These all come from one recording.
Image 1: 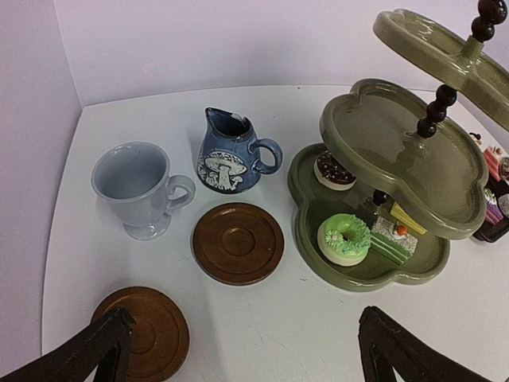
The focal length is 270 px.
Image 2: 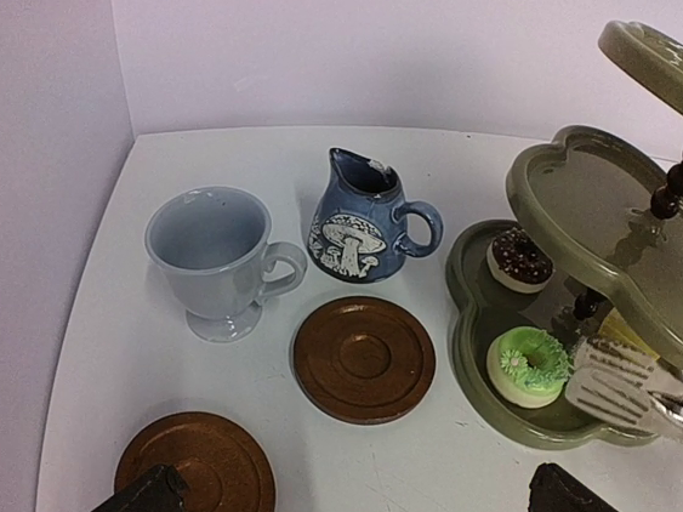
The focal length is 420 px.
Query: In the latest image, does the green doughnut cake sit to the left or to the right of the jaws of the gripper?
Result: right
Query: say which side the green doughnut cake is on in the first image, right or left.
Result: right
